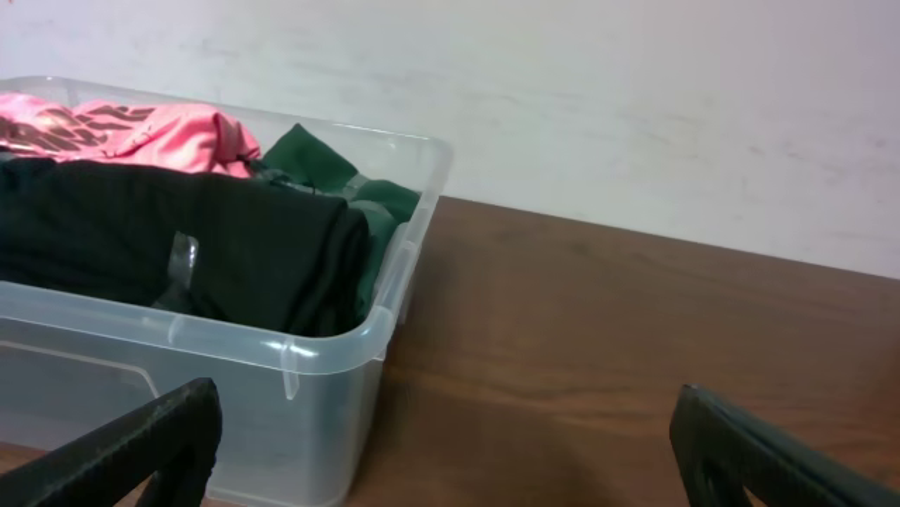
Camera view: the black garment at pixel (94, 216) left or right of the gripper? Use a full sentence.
Measured against the claw, the black garment at pixel (94, 216) lies left.
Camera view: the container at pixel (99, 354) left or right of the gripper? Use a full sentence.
Measured against the claw, the container at pixel (99, 354) lies left.
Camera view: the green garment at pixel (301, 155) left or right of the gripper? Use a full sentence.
Measured against the claw, the green garment at pixel (301, 155) lies left.
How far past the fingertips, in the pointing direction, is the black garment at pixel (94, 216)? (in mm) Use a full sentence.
Along where the gripper points, the separation between its tips and the black garment at pixel (94, 216) is 143 mm.
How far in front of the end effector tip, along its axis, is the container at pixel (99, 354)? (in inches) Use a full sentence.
For the fingertips to be even with the container at pixel (99, 354), the arm must advance 3.2 in.
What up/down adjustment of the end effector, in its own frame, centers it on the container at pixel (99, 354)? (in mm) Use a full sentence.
The gripper's vertical error to the container at pixel (99, 354), expressed in its own frame, is 47 mm down.
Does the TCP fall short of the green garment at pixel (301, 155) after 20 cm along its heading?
yes
